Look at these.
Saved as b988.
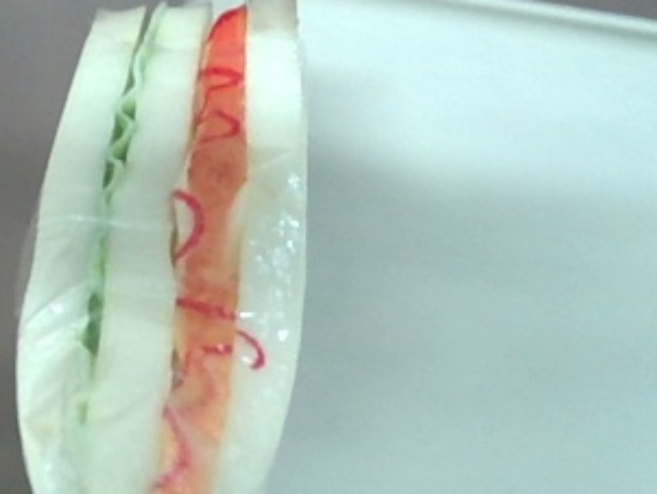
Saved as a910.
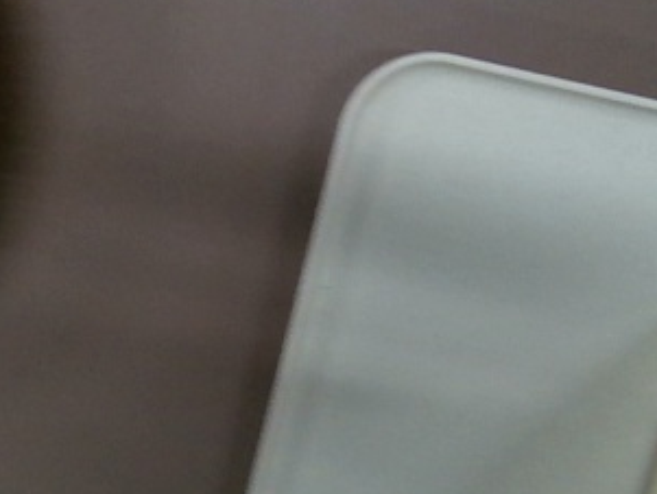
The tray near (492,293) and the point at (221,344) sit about twelve centimetres from each other.
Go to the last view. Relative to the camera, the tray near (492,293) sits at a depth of thirty-six centimetres.
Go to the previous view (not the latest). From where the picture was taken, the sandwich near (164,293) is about thirteen centimetres away.
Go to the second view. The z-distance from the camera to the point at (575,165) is thirty-four centimetres.
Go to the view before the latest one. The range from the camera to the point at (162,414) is thirteen centimetres.
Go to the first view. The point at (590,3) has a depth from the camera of twenty-nine centimetres.
